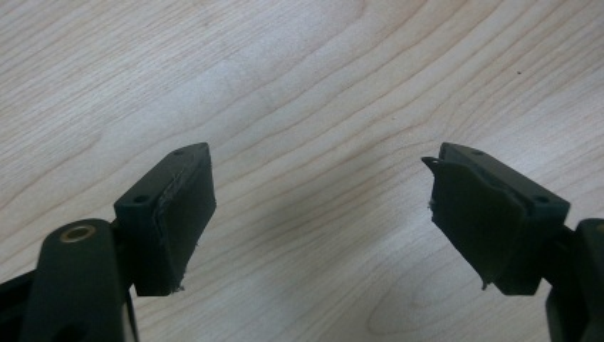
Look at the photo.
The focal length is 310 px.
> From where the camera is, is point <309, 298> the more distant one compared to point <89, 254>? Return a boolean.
True
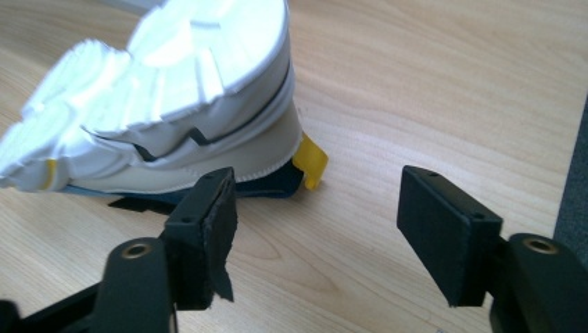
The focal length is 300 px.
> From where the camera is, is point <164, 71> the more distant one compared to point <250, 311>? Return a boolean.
False
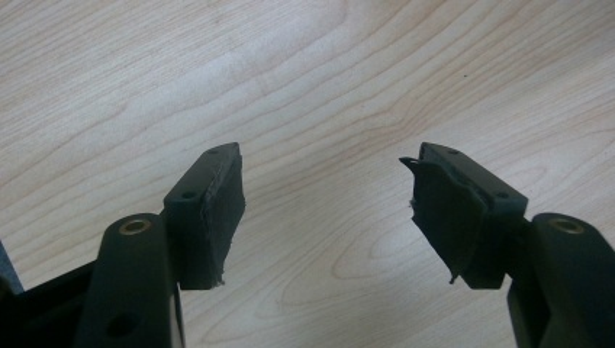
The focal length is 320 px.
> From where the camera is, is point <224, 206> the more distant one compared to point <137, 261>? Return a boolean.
True
